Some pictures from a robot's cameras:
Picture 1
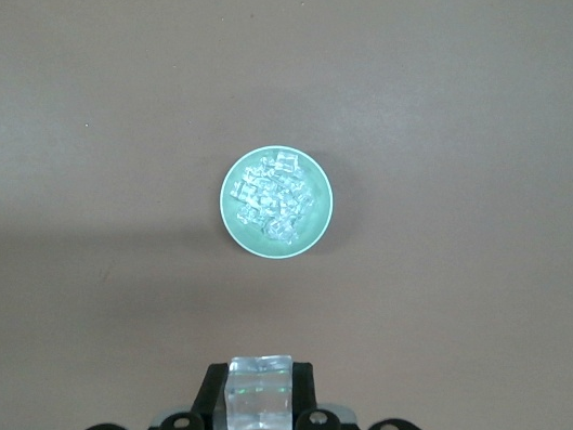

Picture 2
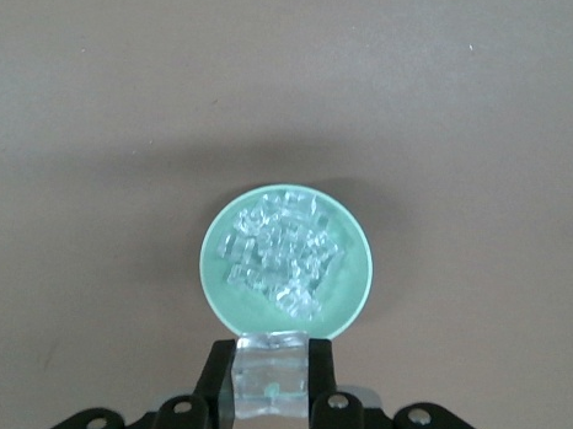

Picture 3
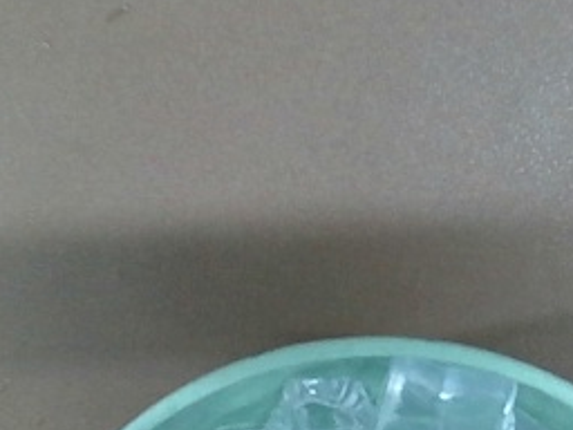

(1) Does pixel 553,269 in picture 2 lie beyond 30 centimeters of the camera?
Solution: yep
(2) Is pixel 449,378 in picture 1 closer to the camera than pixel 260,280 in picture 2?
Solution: nope
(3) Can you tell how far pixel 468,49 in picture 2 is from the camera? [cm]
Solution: 37.4 centimeters
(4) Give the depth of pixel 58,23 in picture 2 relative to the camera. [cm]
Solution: 39.9 centimeters
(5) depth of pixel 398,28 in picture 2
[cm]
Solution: 37.5 centimeters
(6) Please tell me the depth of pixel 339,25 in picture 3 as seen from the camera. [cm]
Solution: 19.8 centimeters
